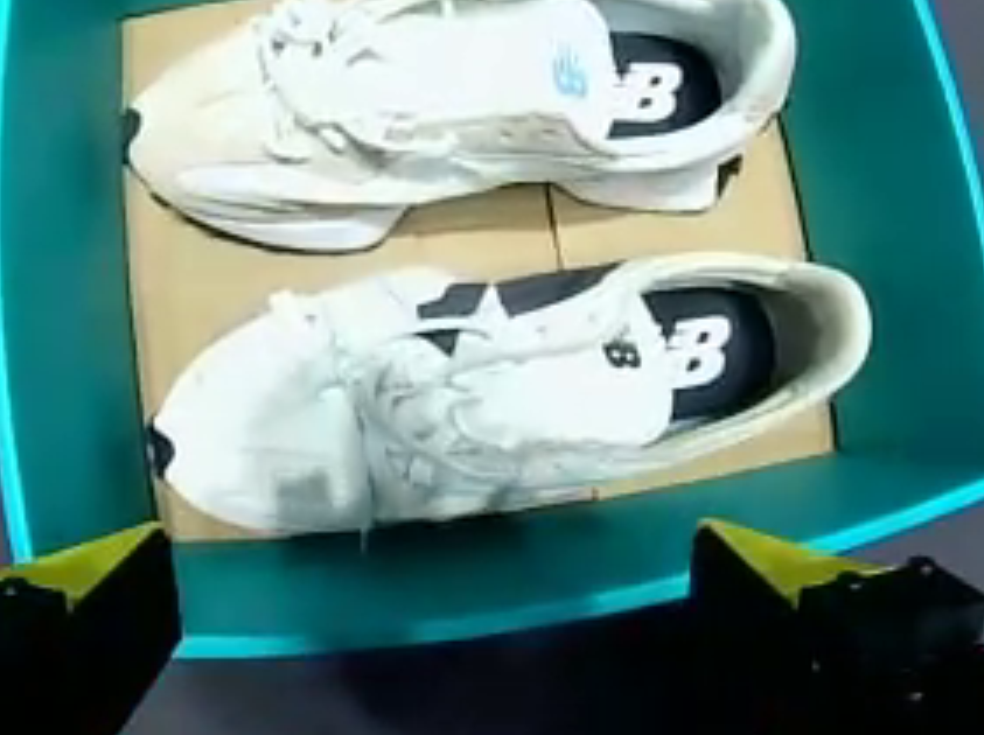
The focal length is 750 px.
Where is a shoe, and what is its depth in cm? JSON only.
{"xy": [411, 393], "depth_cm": 26.5}
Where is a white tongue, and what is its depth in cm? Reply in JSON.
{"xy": [537, 50], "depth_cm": 27.9}
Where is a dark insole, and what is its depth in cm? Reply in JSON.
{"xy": [670, 85], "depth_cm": 32.6}
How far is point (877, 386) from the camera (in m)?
0.31
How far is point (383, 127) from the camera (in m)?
0.28
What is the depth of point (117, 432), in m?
0.29
